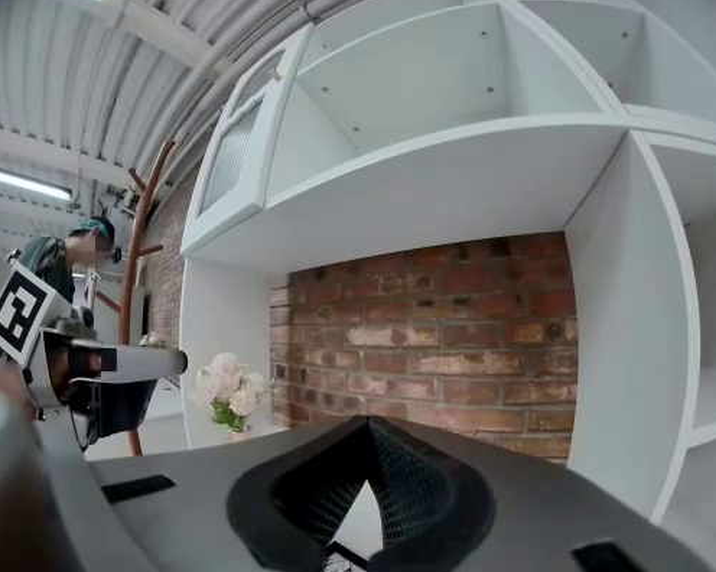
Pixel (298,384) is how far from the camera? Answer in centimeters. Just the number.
58.7

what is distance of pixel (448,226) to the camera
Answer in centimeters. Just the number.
31.5

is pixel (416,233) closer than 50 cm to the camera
Yes

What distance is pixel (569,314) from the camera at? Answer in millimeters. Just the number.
299

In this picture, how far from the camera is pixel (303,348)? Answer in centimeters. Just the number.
59.5

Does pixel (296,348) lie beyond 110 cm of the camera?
No

